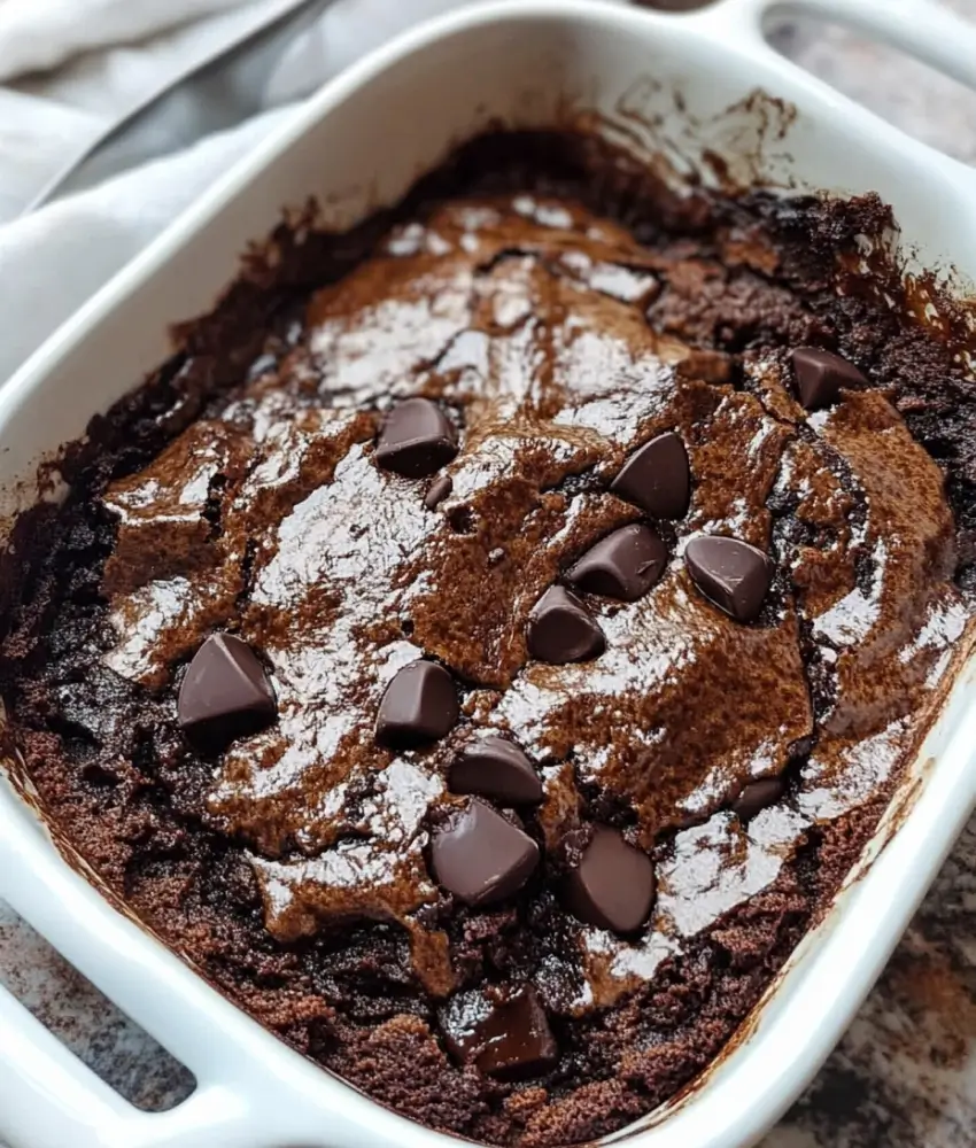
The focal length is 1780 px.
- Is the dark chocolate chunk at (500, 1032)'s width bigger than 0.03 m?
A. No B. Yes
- A
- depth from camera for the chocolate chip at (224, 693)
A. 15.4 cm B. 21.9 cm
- B
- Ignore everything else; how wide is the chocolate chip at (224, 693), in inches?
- 0.5 in
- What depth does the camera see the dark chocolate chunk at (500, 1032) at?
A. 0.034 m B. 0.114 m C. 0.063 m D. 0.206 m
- D
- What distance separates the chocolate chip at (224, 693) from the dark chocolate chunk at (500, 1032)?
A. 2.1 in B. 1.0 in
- A
